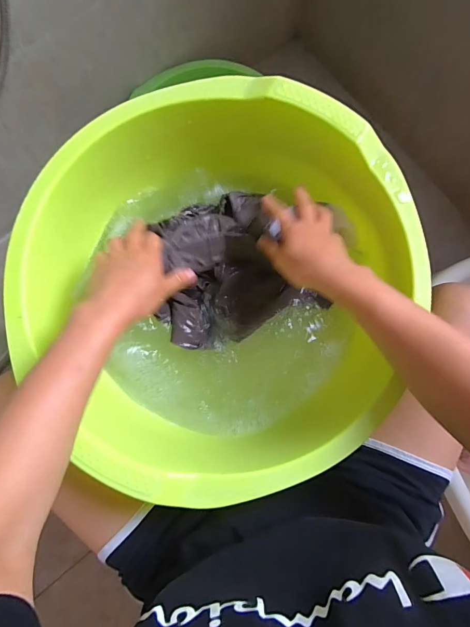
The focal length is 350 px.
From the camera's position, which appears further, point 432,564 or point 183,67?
point 183,67

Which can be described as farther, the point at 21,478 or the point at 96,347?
the point at 96,347

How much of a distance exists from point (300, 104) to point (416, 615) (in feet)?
1.468

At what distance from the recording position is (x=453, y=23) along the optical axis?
63.8 centimetres

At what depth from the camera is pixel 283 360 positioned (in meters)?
0.470

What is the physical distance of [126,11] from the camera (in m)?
0.612

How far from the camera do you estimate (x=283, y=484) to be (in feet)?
1.115

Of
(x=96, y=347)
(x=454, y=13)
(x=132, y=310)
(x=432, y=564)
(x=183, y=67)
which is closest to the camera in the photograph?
(x=432, y=564)

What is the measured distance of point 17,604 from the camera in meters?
0.205

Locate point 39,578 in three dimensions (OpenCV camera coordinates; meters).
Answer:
(-0.407, 0.549, 0.722)

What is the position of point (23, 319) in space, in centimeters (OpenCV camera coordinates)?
(-21.7, 0.6, 35.4)

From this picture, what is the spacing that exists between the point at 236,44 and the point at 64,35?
17.56 inches

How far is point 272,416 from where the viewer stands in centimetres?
45.6

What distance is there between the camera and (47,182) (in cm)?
38.0

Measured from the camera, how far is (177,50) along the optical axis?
0.768 metres

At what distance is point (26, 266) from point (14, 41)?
0.425 meters

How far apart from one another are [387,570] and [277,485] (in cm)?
11.7

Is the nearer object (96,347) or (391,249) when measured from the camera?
(96,347)

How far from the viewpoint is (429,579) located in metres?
0.223

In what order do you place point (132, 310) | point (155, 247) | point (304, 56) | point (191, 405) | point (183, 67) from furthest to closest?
point (304, 56), point (183, 67), point (191, 405), point (155, 247), point (132, 310)

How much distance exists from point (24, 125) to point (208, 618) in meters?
0.809

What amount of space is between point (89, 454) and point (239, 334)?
230mm

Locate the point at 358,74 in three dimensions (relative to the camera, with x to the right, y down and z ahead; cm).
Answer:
(29.8, -58.1, 85.0)
